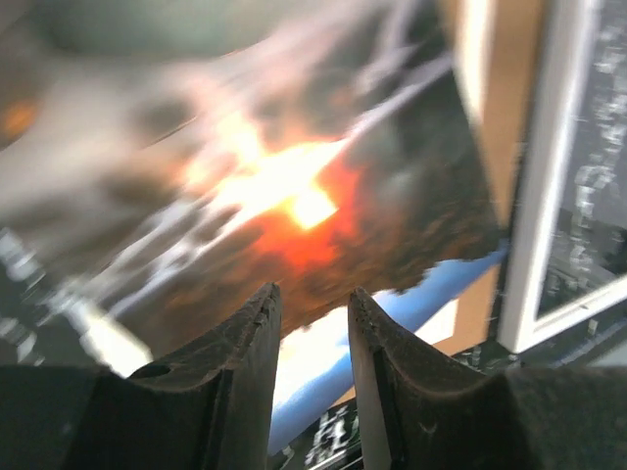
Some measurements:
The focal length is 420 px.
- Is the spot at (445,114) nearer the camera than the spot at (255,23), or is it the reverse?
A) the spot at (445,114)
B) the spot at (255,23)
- B
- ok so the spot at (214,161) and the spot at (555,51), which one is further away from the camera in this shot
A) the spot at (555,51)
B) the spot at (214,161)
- A
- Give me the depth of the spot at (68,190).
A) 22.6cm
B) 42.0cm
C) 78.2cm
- A
